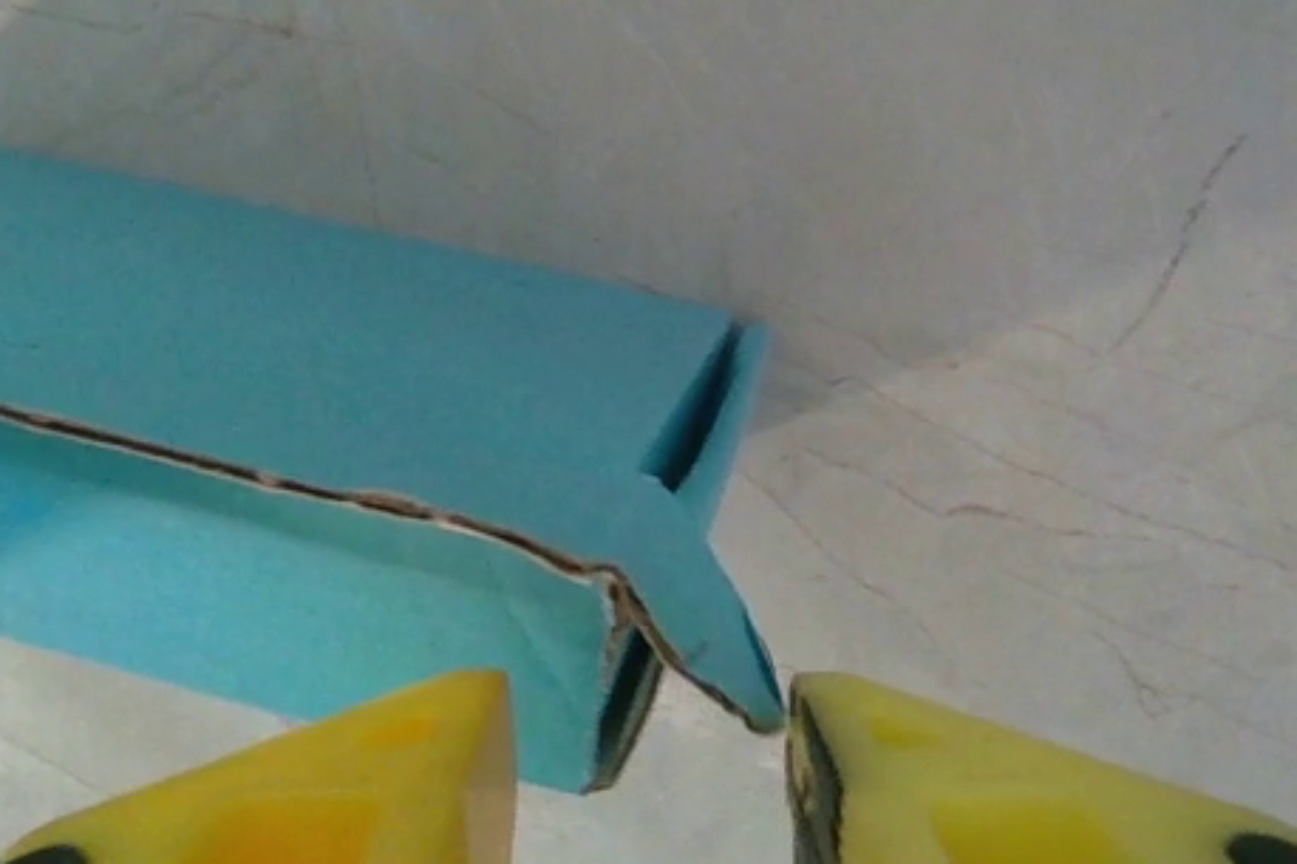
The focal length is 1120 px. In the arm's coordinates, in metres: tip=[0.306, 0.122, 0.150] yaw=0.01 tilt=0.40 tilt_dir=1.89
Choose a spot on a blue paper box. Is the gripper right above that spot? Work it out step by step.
Blue paper box: at (471, 477)
Where the gripper would land: (671, 652)
Gap right in the image ~ -0.024 m
Gap up in the image ~ 0.014 m
Image right, in the arm's axes = (cos(yaw), sin(yaw)) = (cos(0.01), sin(0.01)) = (1.000, 0.010)
Image up, in the arm's axes = (-sin(yaw), cos(yaw)) = (-0.010, 1.000)
Move = gap right * image right + gap up * image up = -0.024 * (1.000, 0.010) + 0.014 * (-0.010, 1.000) = (-0.024, 0.014) m
Goal = tip + move = (0.306, 0.122) + (-0.024, 0.014) = (0.282, 0.136) m
Length of the move = sqrt((-0.024)**2 + 0.014**2) = 0.028 m
Lined up (within 0.02 m)? 0.028 >= 0.02, so no
